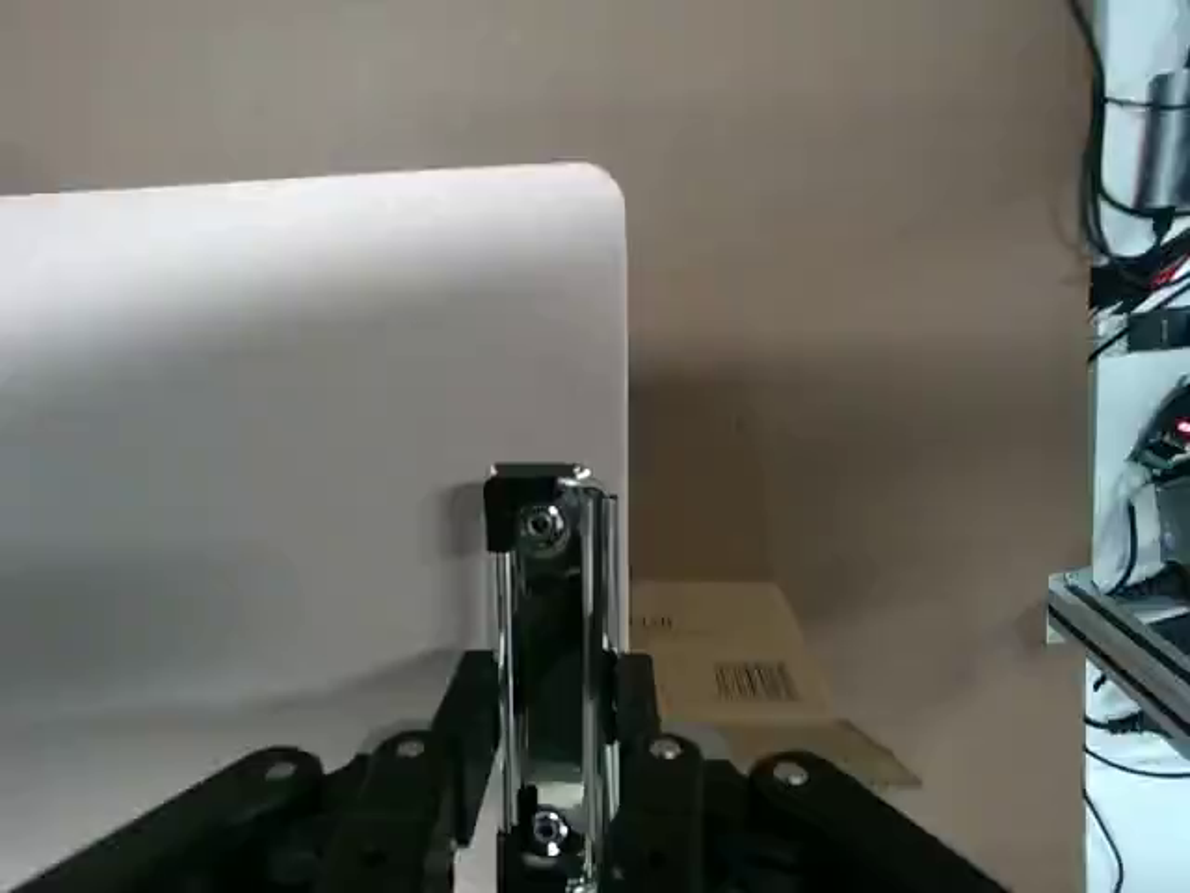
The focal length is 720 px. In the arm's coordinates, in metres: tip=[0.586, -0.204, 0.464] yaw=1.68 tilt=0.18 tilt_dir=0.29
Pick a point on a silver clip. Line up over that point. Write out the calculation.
Silver clip: pixel (543, 616)
Going straight down, the gripper lands at: (559, 690)
Gap right in the image ≈ -0.002 m
Gap up in the image ≈ 0.021 m
Image right, in the arm's axes = (cos(yaw), sin(yaw)) = (cos(1.68), sin(1.68)) = (-0.109, 0.994)
Image up, in the arm's axes = (-sin(yaw), cos(yaw)) = (-0.994, -0.109)
Move = gap right × image right + gap up × image up = -0.002 × (-0.109, 0.994) + 0.021 × (-0.994, -0.109) = (-0.021, -0.004) m
Target = tip + move = (0.586, -0.204) + (-0.021, -0.004) = (0.565, -0.208) m
Distance to move = √((-0.021)² + (-0.004)²) = 0.021 m
Lined up before moving (within 0.02 m)? 0.021 ≥ 0.02, so no
